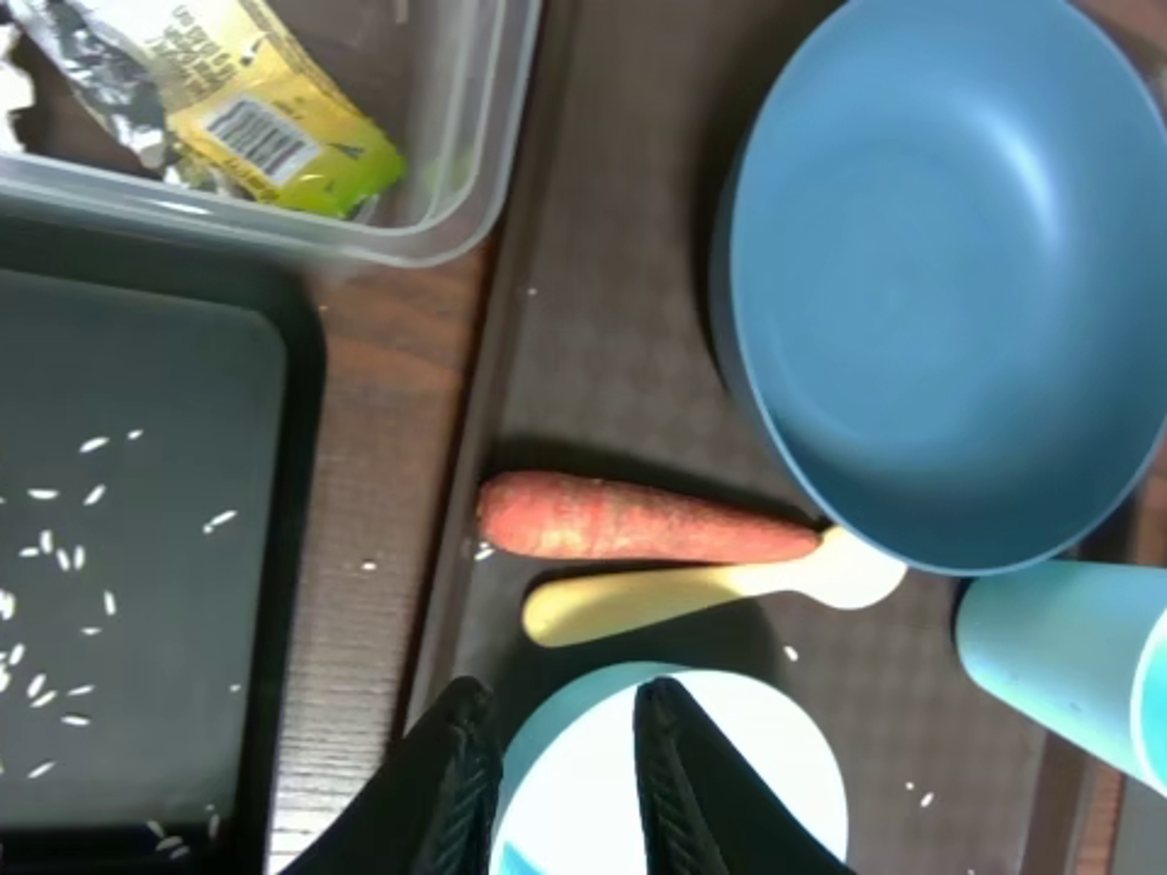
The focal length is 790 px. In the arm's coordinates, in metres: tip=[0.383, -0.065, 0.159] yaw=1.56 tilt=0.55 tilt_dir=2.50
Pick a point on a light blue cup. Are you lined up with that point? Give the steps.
Light blue cup: at (1139, 655)
Where the gripper would land: (376, 531)
Offset right in the image ~ 0.221 m
Offset up in the image ~ -0.034 m
Image right, in the arm's axes = (cos(yaw), sin(yaw)) = (cos(1.56), sin(1.56)) = (0.011, 1.000)
Image up, in the arm's axes = (-sin(yaw), cos(yaw)) = (-1.000, 0.011)
Move = offset right * image right + offset up * image up = 0.221 * (0.011, 1.000) + (-0.034) * (-1.000, 0.011) = (0.036, 0.221) m
Goal = tip + move = (0.383, -0.065) + (0.036, 0.221) = (0.419, 0.156) m
Length of the move = sqrt(0.036**2 + 0.221**2) = 0.224 m
Lined up (within 0.02 m)? 0.224 >= 0.02, so no
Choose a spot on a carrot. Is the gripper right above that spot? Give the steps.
Carrot: at (548, 514)
Where the gripper would land: (376, 531)
Offset right in the image ~ 0.048 m
Offset up in the image ~ 0.008 m
Image right, in the arm's axes = (cos(yaw), sin(yaw)) = (cos(1.56), sin(1.56)) = (0.011, 1.000)
Image up, in the arm's axes = (-sin(yaw), cos(yaw)) = (-1.000, 0.011)
Move = offset right * image right + offset up * image up = 0.048 * (0.011, 1.000) + 0.008 * (-1.000, 0.011) = (-0.007, 0.048) m
Goal = tip + move = (0.383, -0.065) + (-0.007, 0.048) = (0.376, -0.017) m
Length of the move = sqrt((-0.007)**2 + 0.048**2) = 0.049 m
Lined up (within 0.02 m)? 0.049 >= 0.02, so no
